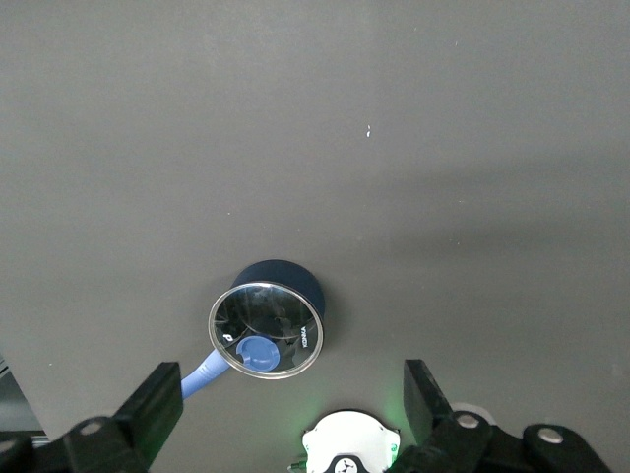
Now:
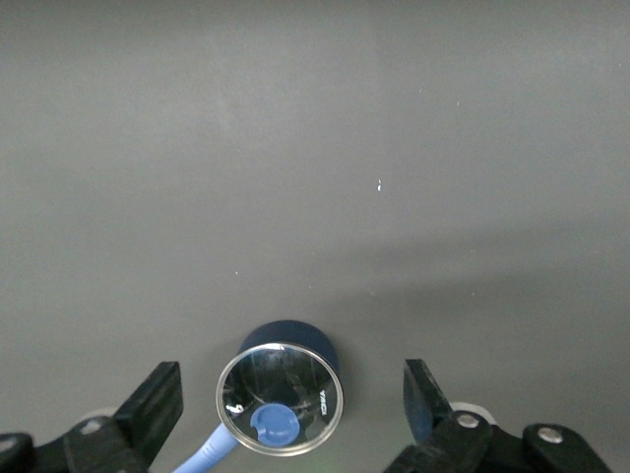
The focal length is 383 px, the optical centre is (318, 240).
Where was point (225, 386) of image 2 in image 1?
[218, 318]
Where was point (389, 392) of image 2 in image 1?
[372, 329]
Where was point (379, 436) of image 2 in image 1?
[362, 366]
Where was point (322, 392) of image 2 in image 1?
[303, 328]
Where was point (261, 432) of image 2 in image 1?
[246, 359]
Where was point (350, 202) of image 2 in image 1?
[339, 147]
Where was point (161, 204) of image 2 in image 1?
[155, 145]
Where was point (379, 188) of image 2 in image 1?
[368, 134]
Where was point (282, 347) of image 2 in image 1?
[268, 286]
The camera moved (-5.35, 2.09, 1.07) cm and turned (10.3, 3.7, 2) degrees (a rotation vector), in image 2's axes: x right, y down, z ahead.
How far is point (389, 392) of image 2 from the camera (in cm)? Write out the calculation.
Match in image 1: (372, 329)
Lens distortion: small
With the camera's turn undone = (372, 329) rotated by (-10.3, -3.7, -2) degrees = (354, 403)
Parallax in x = 354 − 389 = -35 px
Pixels from centre = 354 − 318 = 36 px
Depth = (focal length × move right − pixels from centre × move ahead) ÷ parallax = (383 × (-5.35) − 36 × 1.07) ÷ (-35) = (-2049.05 − 38.52) ÷ (-35) = -2087.57 ÷ (-35) = 59.6 cm
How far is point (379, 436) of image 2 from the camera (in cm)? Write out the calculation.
Match in image 1: (362, 366)
Lens distortion: small
With the camera's turn undone = (362, 366) rotated by (-10.3, -3.7, -2) degrees = (345, 446)
Parallax in x = 345 − 379 = -34 px
Pixels from centre = 345 − 318 = 27 px
Depth = (focal length × move right − pixels from centre × move ahead) ÷ parallax = (383 × (-5.35) − 27 × 1.07) ÷ (-34) = (-2049.05 − 28.89) ÷ (-34) = -2077.94 ÷ (-34) = 61.1 cm
